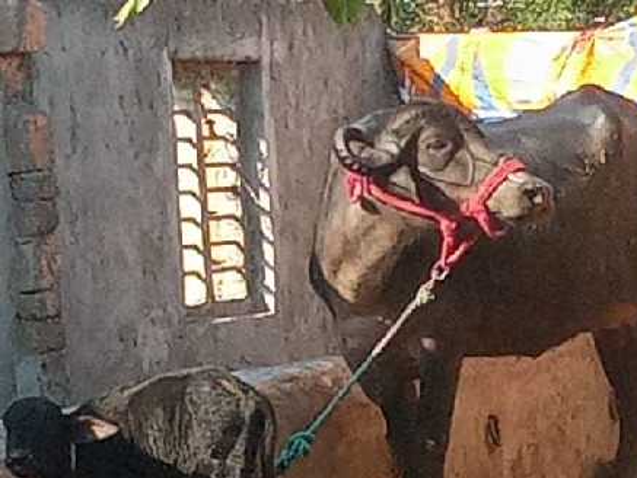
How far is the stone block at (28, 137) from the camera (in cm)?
1052.3
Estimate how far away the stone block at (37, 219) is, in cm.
1060.9
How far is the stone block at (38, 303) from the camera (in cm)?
1063.3
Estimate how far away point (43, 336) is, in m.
10.641
